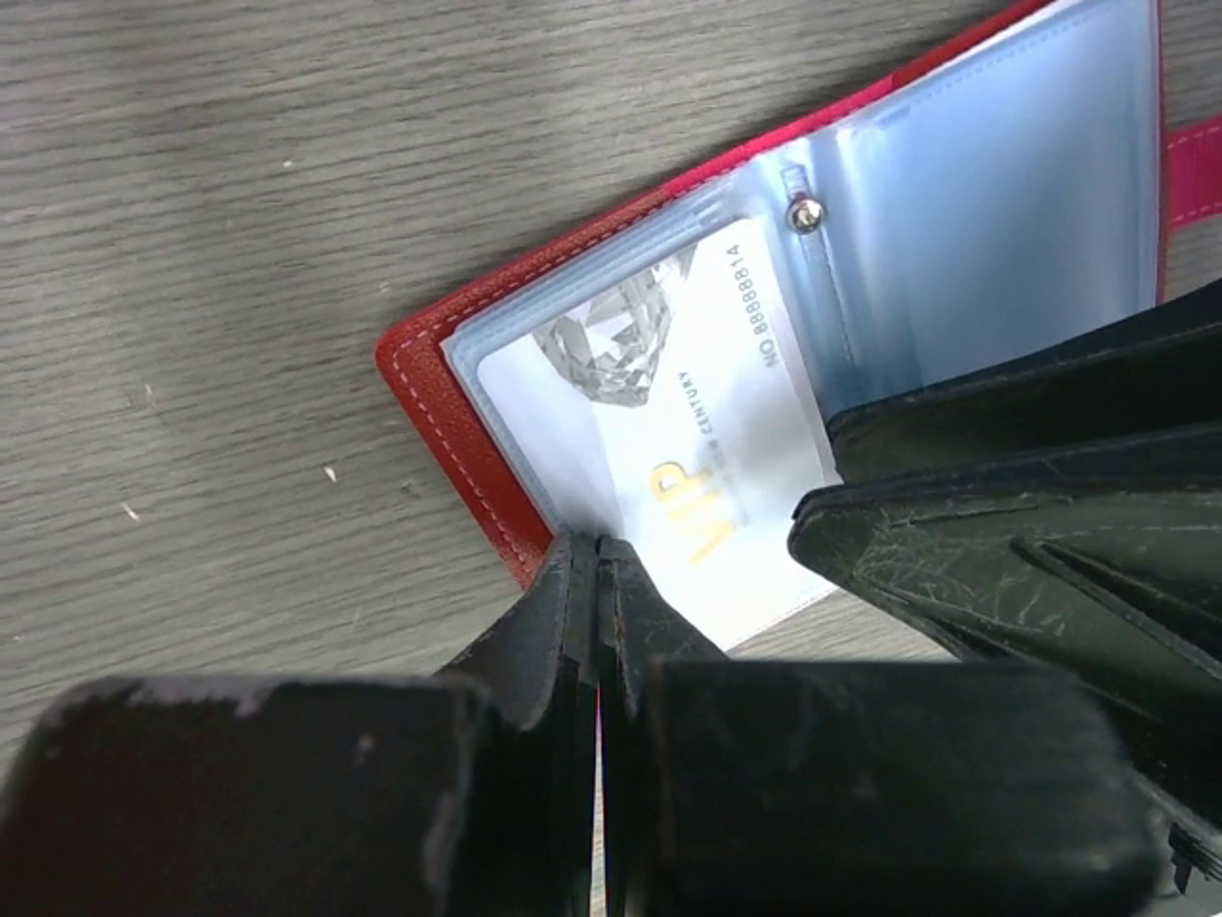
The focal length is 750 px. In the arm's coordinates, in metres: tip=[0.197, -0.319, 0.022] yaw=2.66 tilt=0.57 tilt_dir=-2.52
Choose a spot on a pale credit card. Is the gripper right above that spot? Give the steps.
Pale credit card: at (659, 409)
Going straight down, the gripper lands at: (583, 532)
Error right in the image ≈ 0.012 m
Error up in the image ≈ 0.030 m
Image right, in the arm's axes = (cos(yaw), sin(yaw)) = (cos(2.66), sin(2.66)) = (-0.886, 0.463)
Image up, in the arm's axes = (-sin(yaw), cos(yaw)) = (-0.463, -0.886)
Move = error right × image right + error up × image up = 0.012 × (-0.886, 0.463) + 0.030 × (-0.463, -0.886) = (-0.025, -0.021) m
Target = tip + move = (0.197, -0.319) + (-0.025, -0.021) = (0.172, -0.340) m
Distance to move = √((-0.025)² + (-0.021)²) = 0.033 m
Lined up (within 0.02 m)? 0.033 ≥ 0.02, so no
